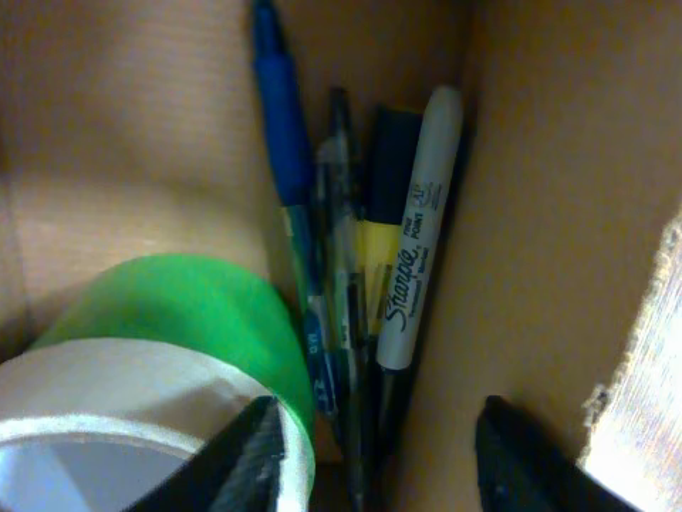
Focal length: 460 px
- hand lined up w/ the pen at (274, 68) to within 0.03 metres?
- No
- From the tips of the fingers, how far forward along the approach axis is the pen at (274, 68)?
- 0.070 metres
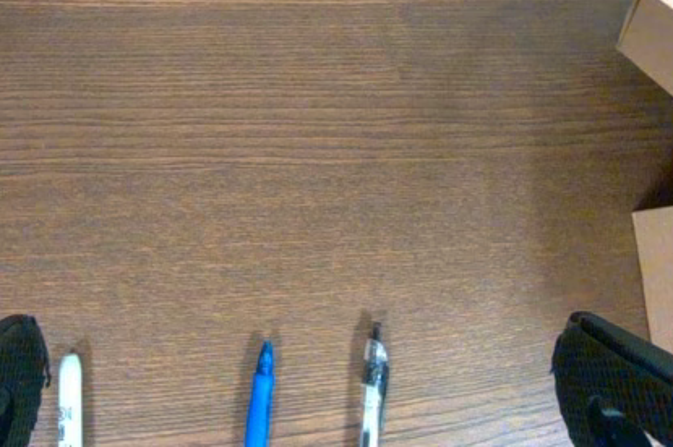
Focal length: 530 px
- From the tips of the fingers, how far forward along the approach axis is the pen at (260, 412)?
- 0.118 metres
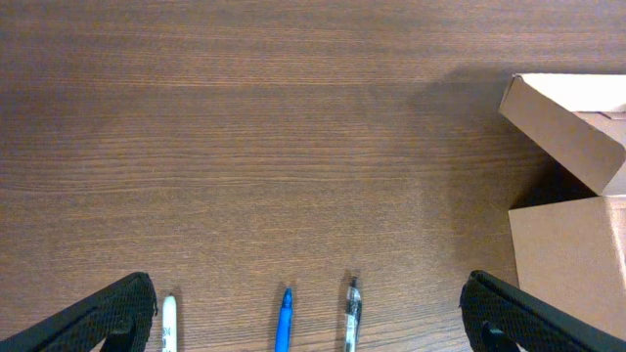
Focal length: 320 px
- From the tips of the fingers, how far forward along the approach axis is the pen at (284, 330)?
- 0.118 metres
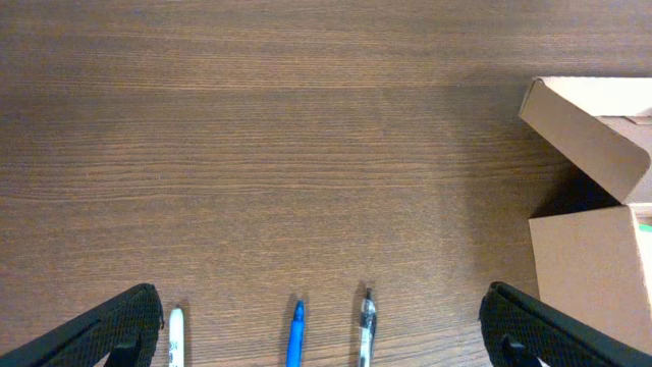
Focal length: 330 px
- From the tips of the fingers, how far forward along the approach axis is the pen at (297, 335)?
- 0.123 metres
